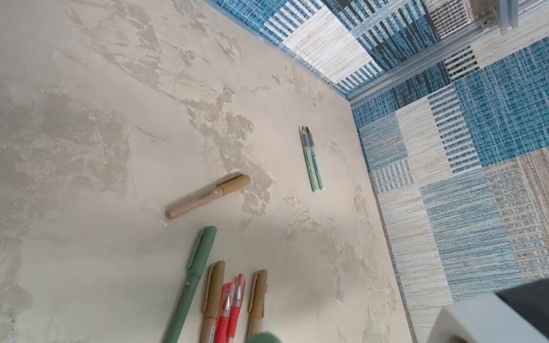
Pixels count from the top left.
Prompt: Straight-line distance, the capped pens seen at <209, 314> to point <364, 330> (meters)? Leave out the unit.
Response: 0.377

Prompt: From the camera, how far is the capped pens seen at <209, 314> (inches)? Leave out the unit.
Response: 11.6

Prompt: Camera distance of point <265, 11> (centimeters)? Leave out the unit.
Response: 60.0

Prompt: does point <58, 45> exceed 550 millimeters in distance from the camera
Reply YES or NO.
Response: NO

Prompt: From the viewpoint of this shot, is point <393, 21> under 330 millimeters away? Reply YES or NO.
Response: NO

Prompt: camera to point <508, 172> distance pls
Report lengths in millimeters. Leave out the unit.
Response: 710

